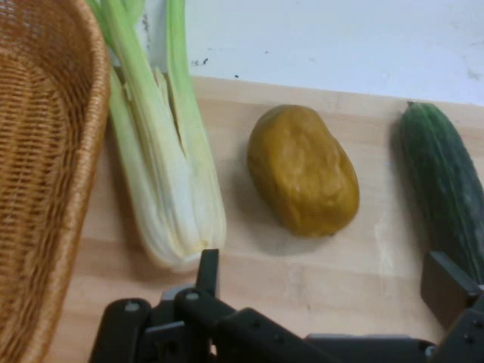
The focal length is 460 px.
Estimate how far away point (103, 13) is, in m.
0.36
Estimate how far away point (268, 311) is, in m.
0.30
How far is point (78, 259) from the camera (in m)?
0.31
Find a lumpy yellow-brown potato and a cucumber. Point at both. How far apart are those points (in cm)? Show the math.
Lumpy yellow-brown potato: at (301, 170), depth ≈ 28.4 cm
Cucumber: at (444, 179), depth ≈ 29.6 cm
Difference in the image plane ≈ 9.3 cm
Depth difference = 29.6 - 28.4 = 1.2 cm
Straight-line distance = √(difference in the image plane² + depth difference²) = √(9.3² + 1.2²) = 9.4 cm
